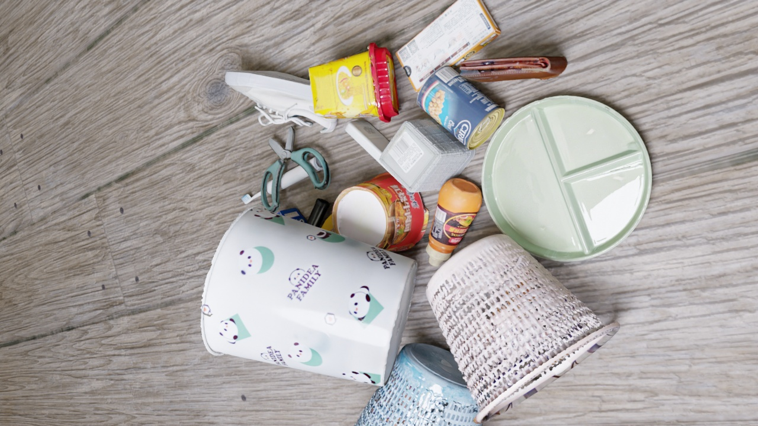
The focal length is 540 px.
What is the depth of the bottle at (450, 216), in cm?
85.0
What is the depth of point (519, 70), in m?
0.722
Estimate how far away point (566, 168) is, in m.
0.747
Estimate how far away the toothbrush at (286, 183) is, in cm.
105.0
